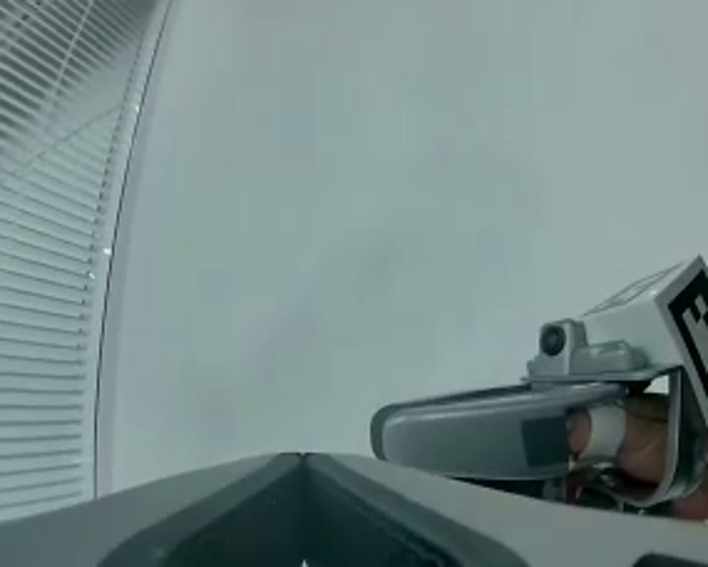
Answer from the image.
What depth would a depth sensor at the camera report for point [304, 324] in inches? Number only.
28.3

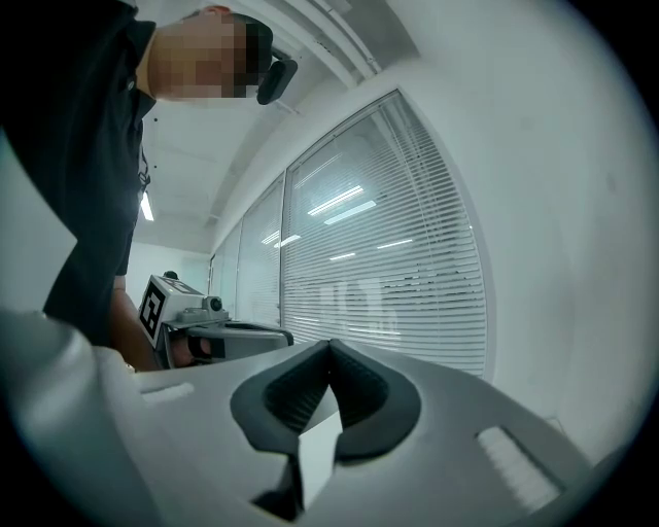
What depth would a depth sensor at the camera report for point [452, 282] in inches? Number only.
17.3

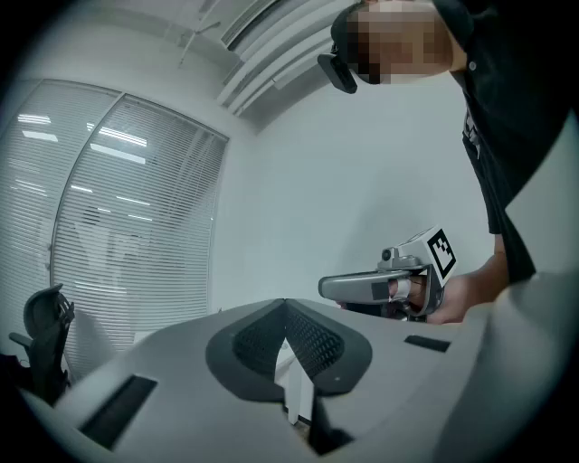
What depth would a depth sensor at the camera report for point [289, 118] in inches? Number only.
43.5

